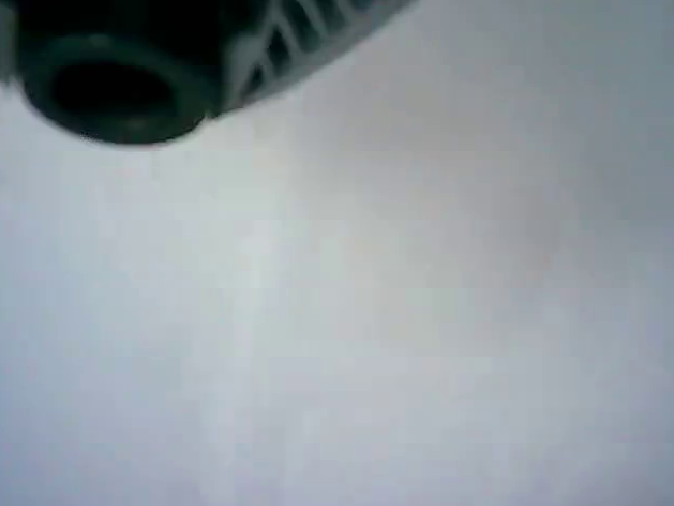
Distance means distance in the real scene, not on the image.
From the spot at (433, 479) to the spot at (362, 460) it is 2.7 centimetres.
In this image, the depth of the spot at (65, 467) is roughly 16.9 centimetres.
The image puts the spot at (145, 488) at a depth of 17.3 centimetres.
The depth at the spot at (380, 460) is 18.2 centimetres.
